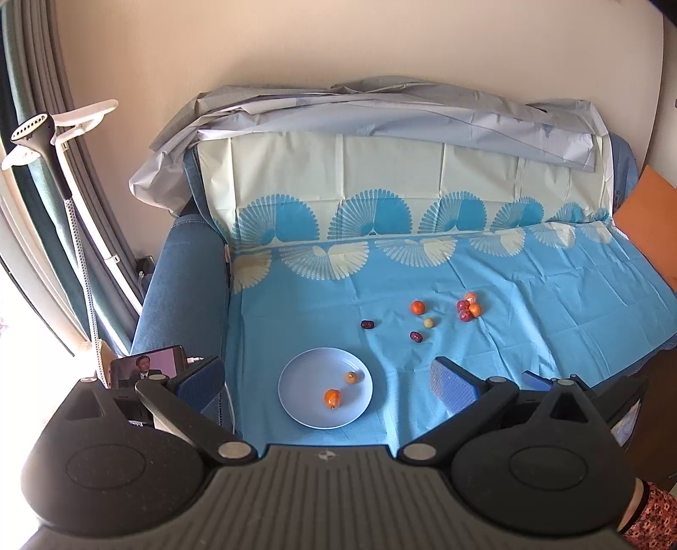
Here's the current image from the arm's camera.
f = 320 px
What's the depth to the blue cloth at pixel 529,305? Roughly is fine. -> ~775 millimetres.
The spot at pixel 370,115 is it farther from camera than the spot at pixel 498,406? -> Yes.
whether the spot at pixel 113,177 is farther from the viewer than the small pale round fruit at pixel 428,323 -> Yes.
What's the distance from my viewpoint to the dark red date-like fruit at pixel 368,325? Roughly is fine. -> ~763 millimetres.
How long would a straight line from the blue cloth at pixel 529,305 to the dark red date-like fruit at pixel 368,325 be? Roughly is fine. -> ~482 millimetres.
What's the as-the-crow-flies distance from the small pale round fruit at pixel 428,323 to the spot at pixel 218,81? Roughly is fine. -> ~909 millimetres.
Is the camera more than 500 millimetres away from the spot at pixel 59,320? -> Yes.
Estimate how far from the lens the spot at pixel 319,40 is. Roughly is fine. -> ~724 millimetres.
